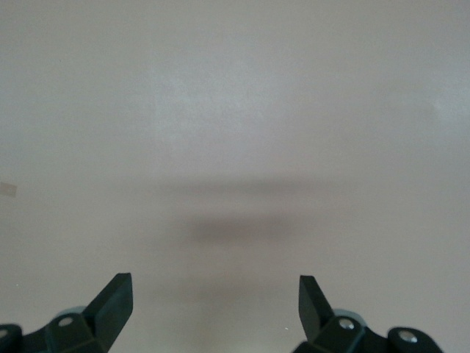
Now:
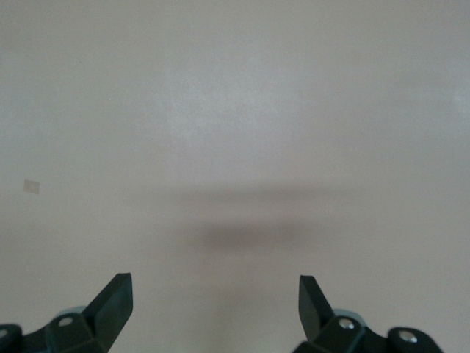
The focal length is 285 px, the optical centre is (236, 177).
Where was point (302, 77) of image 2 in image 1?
[289, 82]
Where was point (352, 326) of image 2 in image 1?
on the gripper
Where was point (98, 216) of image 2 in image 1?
[79, 220]
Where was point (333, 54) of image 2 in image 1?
[319, 60]
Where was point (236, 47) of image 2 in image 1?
[222, 50]
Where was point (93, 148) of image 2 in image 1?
[74, 150]
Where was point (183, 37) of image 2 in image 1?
[168, 38]
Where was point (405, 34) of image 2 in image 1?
[390, 41]
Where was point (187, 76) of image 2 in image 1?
[172, 78]
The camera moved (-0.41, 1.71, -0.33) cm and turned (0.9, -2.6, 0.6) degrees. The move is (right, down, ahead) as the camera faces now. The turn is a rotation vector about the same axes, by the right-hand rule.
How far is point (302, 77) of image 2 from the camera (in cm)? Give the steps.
In image 1: (289, 82)
Lens distortion: small
Corrected for the turn = (289, 82) rotated by (-0.9, 2.6, -0.6) degrees = (301, 85)
Disparity in y = 85 - 77 = 8 px, too small to triangulate
Estimated depth ≈ 53.5 cm
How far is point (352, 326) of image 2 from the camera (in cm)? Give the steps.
In image 1: it moves with the camera, so can't triangulate
Estimated depth ≈ 10.1 cm
